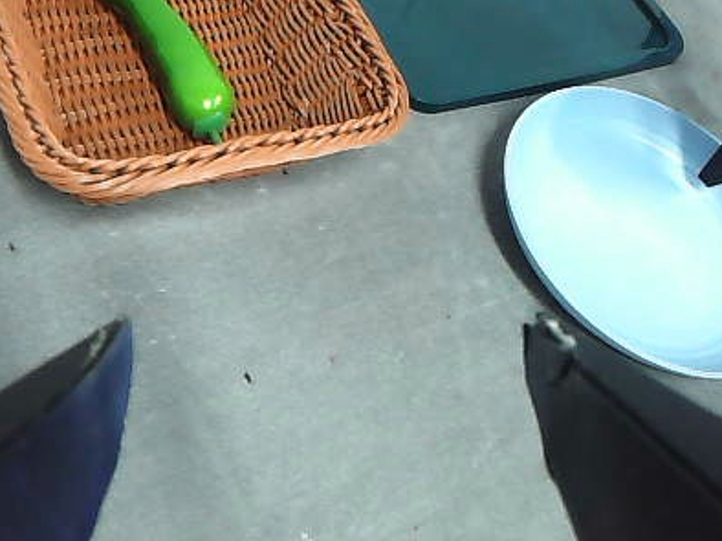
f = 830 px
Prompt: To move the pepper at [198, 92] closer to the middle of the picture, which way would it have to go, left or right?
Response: right

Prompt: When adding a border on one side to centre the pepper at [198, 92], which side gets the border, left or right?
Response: left

